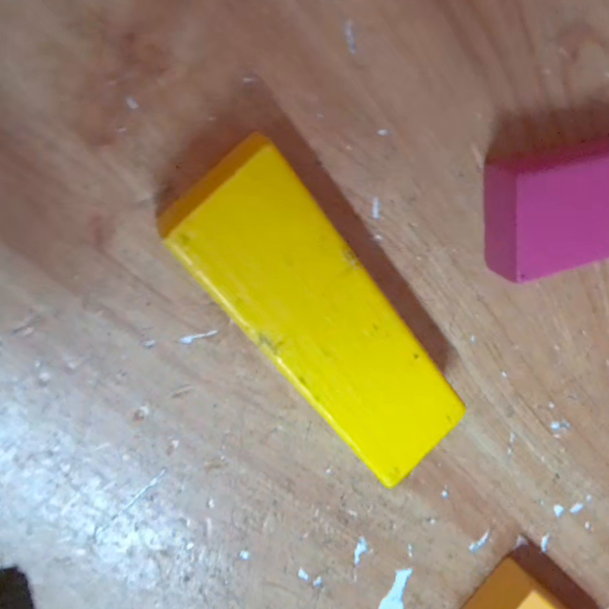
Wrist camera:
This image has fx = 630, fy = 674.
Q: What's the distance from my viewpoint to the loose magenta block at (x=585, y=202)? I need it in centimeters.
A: Maybe 16.5 centimeters.
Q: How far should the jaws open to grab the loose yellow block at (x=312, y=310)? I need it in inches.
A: It measures about 1.2 inches.
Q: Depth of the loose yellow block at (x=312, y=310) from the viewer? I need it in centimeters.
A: 14.4 centimeters from the camera.
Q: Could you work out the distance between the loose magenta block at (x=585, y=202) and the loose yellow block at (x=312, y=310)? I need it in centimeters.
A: My estimate is 7.8 centimeters.
